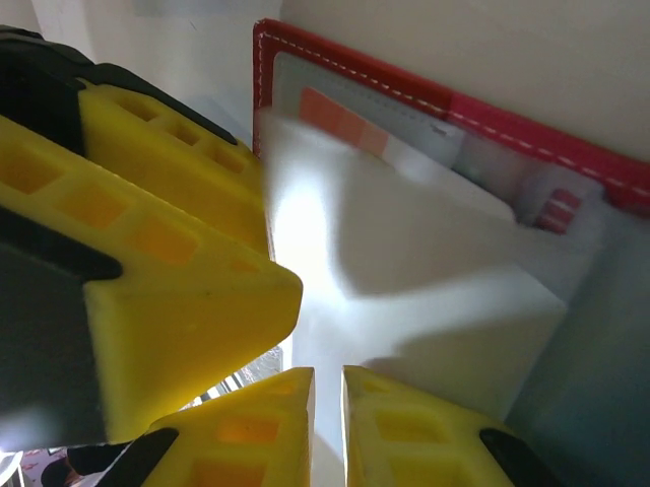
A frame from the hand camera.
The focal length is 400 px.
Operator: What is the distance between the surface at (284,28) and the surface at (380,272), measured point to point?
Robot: About 6.0 centimetres
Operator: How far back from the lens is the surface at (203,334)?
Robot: About 6.6 centimetres
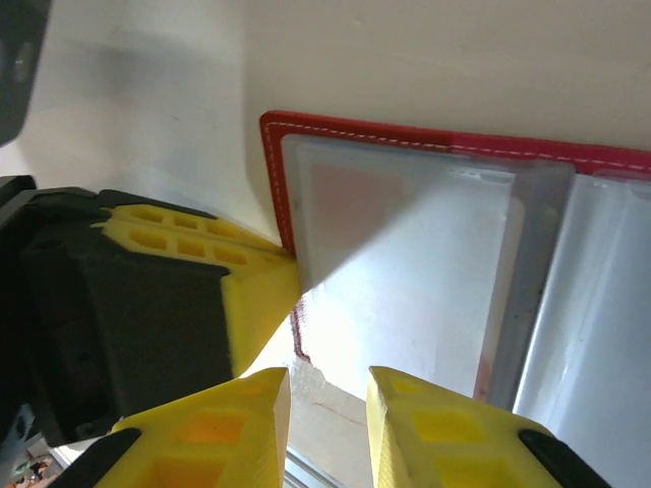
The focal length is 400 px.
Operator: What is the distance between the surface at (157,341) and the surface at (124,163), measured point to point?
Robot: About 11.4 centimetres
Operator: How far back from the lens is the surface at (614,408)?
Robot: About 8.9 centimetres
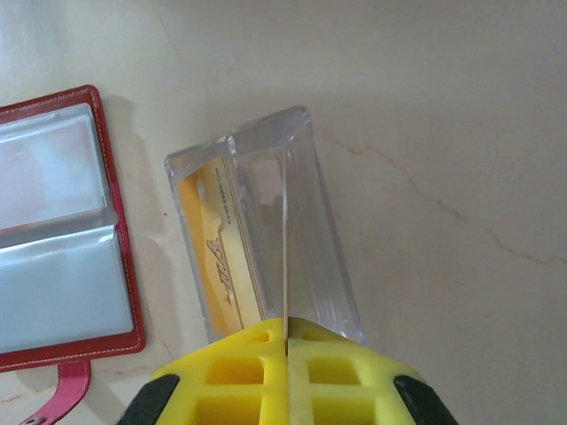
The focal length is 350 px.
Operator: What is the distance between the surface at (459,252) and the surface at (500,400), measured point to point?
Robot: About 8.0 centimetres
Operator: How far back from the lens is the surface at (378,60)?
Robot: About 18.4 centimetres
